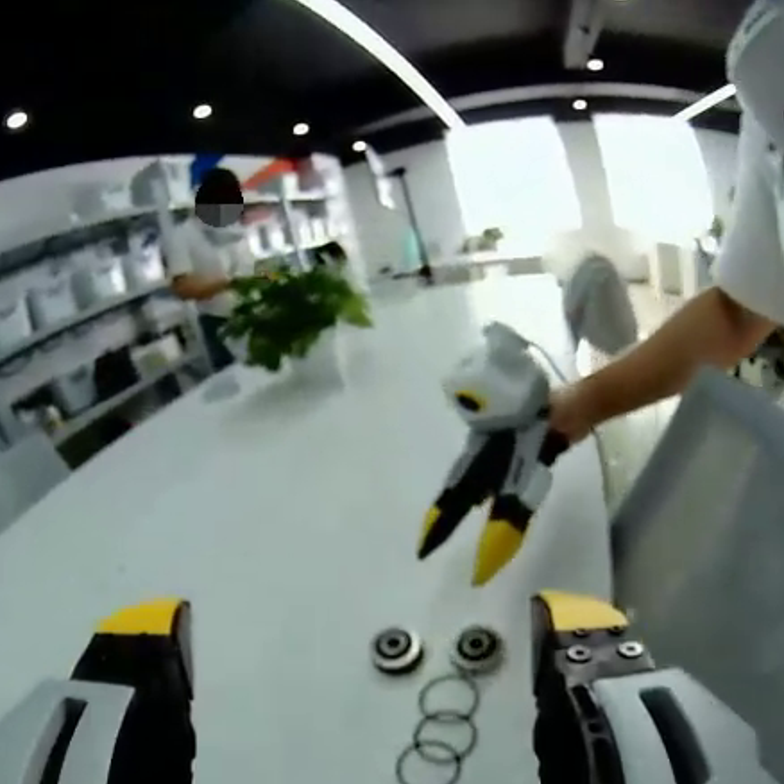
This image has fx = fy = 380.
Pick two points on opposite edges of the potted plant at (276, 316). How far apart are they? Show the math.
Physical span ~ 33.1 cm
Edges: (227, 318), (367, 314)
Span in pixels = sqrt((367 - 227)**2 + (318 - 314)**2) = 140 px
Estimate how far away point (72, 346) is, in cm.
206.0
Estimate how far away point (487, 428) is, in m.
0.316
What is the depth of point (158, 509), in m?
0.579
